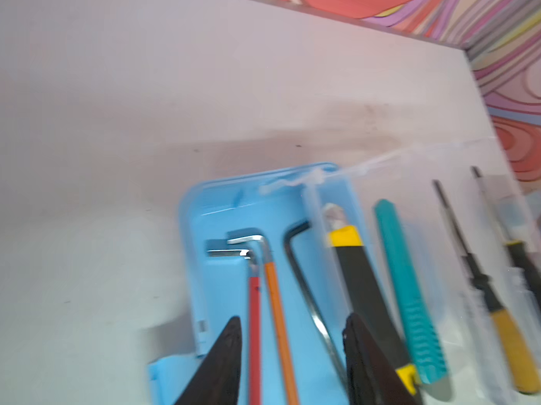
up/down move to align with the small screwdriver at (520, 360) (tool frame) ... 109 mm down.
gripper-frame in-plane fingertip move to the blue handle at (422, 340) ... 107 mm right; 113 mm down.
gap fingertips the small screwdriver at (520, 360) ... 210 mm.
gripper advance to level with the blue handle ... 72 mm.
